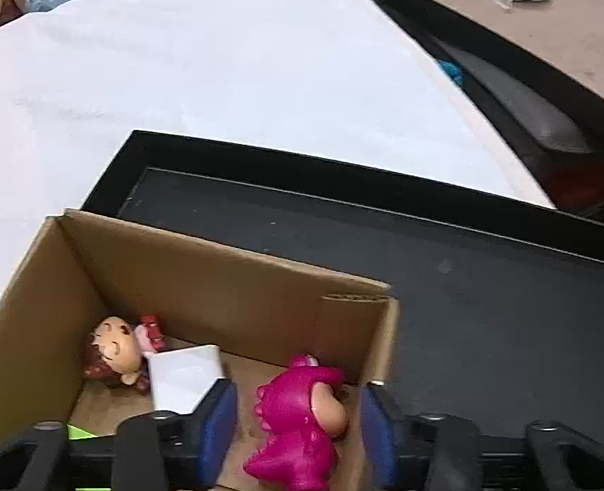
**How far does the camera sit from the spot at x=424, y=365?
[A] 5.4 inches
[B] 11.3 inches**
[B] 11.3 inches

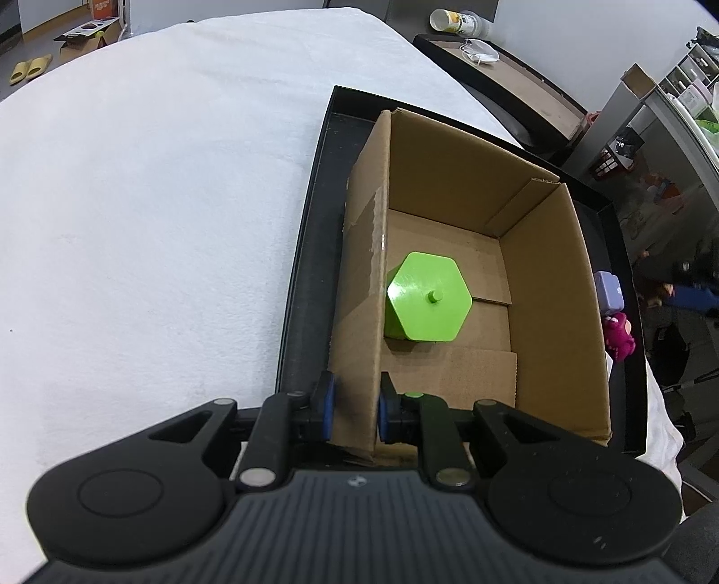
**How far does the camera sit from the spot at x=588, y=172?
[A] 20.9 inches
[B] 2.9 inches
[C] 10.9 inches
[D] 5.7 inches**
[A] 20.9 inches

